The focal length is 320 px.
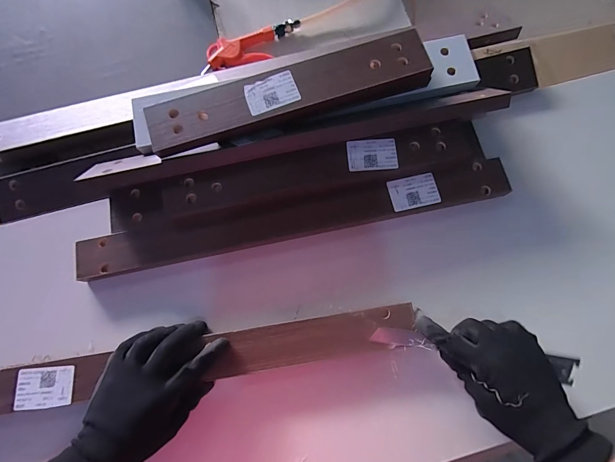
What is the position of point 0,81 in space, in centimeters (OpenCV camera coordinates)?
(-58.0, -28.2, 60.6)

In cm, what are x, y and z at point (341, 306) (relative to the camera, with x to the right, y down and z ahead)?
(3.9, 8.6, 35.7)

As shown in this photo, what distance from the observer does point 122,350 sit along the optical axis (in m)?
0.328

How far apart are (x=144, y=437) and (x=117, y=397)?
0.153 ft

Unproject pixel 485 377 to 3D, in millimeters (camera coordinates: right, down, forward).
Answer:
(163, 133, 285)

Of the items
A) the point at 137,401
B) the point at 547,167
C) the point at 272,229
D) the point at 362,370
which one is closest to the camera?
the point at 137,401

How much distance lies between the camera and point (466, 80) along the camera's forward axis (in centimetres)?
40.0

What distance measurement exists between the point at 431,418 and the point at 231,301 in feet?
0.845

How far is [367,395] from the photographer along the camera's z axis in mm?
345

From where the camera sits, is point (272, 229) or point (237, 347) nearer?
point (237, 347)

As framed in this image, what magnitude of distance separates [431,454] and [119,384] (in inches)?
12.82

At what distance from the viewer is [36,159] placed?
16.84 inches

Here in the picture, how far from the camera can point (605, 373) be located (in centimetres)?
37.5

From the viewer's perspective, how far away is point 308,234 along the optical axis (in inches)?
15.29

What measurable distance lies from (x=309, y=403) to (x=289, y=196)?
0.234 meters

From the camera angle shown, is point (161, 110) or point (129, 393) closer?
point (129, 393)

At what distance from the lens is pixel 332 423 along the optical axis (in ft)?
1.125

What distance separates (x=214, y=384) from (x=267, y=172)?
0.246m

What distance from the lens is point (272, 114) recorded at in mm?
359

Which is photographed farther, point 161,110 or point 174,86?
point 174,86

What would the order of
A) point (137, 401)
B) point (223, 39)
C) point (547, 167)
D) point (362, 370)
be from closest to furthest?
1. point (137, 401)
2. point (362, 370)
3. point (547, 167)
4. point (223, 39)

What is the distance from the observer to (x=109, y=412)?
29.8 cm

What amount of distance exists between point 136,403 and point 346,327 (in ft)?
0.714
